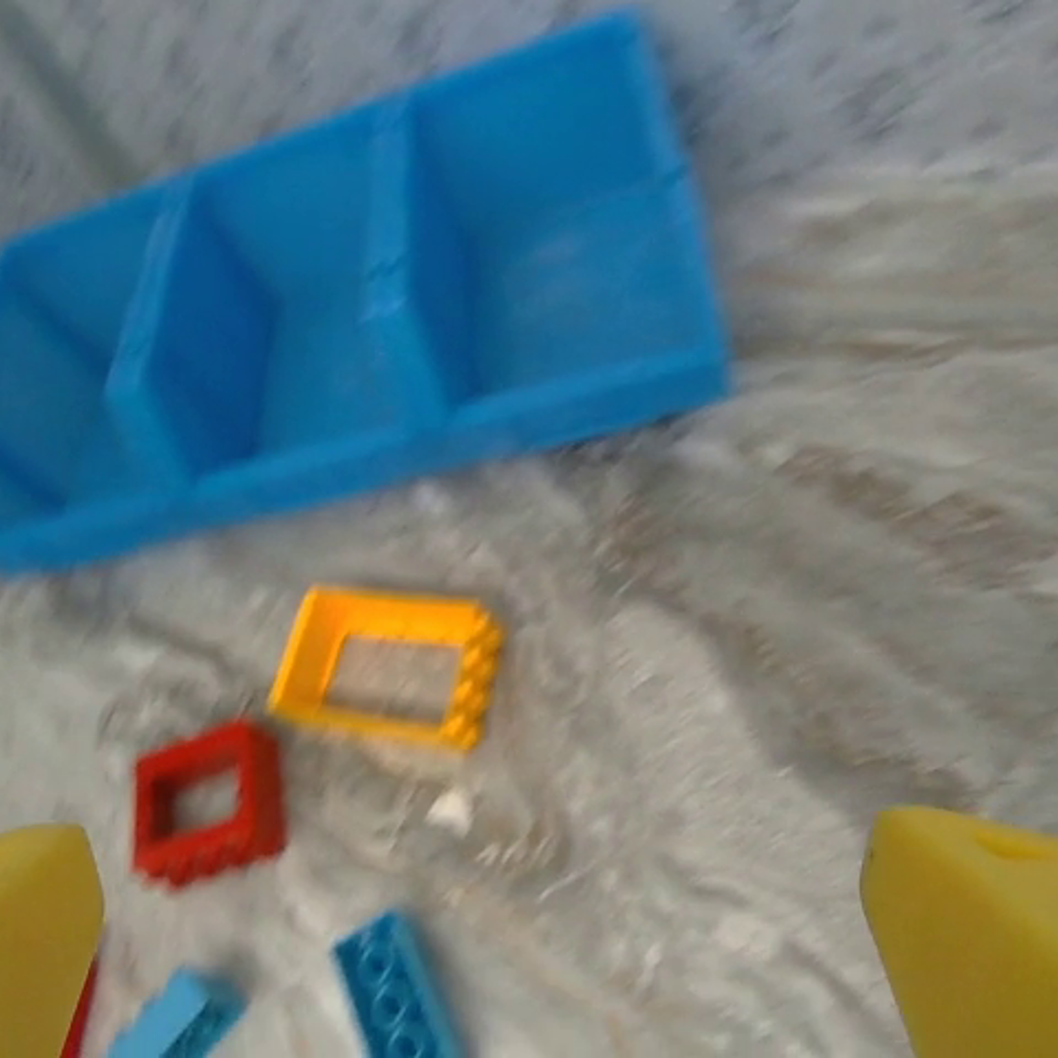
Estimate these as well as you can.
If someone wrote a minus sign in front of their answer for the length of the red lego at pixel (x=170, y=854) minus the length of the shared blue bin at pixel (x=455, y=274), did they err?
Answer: no
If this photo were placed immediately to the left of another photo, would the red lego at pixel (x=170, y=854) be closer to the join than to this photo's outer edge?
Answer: no
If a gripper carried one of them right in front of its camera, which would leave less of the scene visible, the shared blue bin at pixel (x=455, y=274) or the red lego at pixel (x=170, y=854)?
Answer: the shared blue bin
